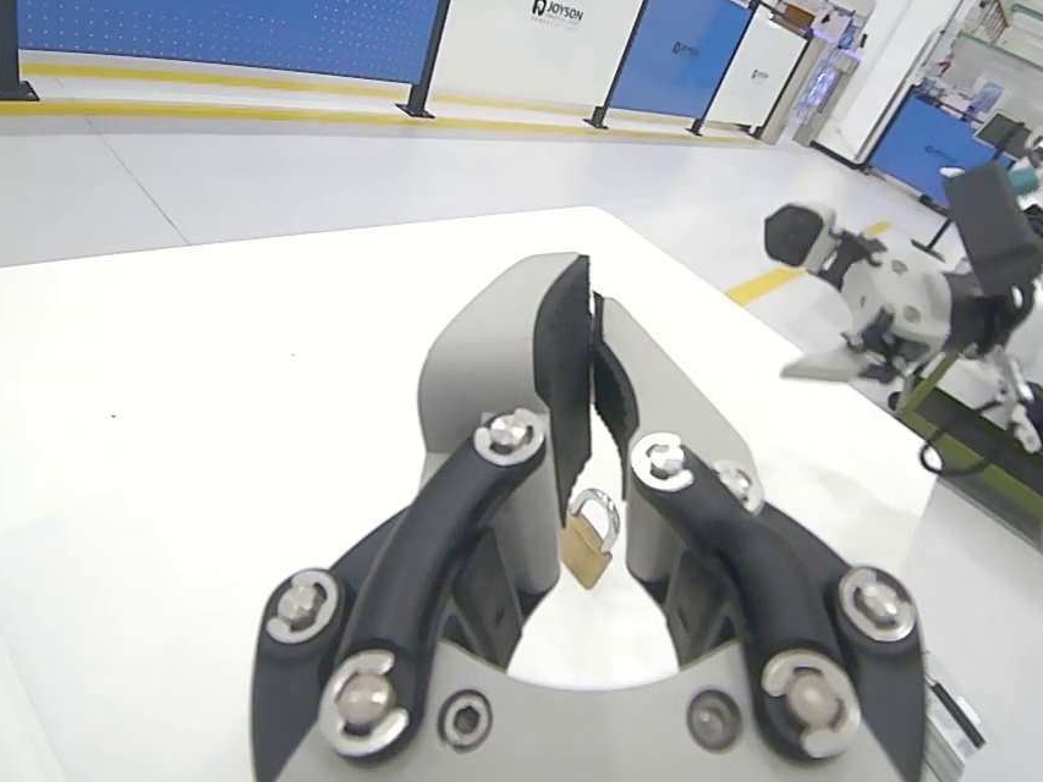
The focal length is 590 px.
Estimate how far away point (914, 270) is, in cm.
42.1
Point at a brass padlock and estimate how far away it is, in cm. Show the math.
Pixel: (583, 551)
Edge pixels: (575, 577), (603, 491)
Size in pixels = sqrt((603 - 575)^2 + (577 - 491)^2) = 90 px
Actual size ≈ 5.7 cm
Depth = focal length * actual size / size in pixels = 590 * 5.7 / 90 = 37.4 cm
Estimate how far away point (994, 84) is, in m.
6.634
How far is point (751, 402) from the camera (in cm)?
64.4
